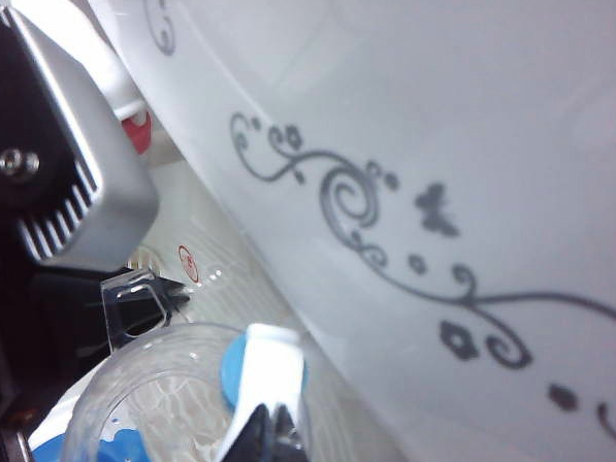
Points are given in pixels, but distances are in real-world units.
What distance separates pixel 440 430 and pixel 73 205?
0.082 meters

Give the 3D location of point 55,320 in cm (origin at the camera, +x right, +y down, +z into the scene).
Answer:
(-8.3, 2.9, 15.5)

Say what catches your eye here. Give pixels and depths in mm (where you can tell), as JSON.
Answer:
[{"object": "vertical switch", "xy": [276, 365], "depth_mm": 115}, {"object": "plastic mug", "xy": [182, 394]}, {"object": "cold water outlet", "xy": [233, 370]}]

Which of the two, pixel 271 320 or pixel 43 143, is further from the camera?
pixel 271 320

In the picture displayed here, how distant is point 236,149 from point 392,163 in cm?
4.3

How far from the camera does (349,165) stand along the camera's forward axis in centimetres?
7.4

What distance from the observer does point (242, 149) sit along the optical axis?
3.84 inches

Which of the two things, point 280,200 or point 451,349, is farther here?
point 280,200

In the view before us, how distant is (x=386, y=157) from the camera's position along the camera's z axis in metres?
0.067

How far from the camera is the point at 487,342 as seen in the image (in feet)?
0.215

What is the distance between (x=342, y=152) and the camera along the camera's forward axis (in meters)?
0.074

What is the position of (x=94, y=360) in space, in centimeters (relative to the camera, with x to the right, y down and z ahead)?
(-7.5, 4.6, 16.7)

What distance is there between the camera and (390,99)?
62 mm

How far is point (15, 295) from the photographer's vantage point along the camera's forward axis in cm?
14.9

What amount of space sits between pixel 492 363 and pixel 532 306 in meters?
0.013

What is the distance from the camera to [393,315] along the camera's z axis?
0.079 metres

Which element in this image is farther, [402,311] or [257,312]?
[257,312]

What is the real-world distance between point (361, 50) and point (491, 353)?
45 mm
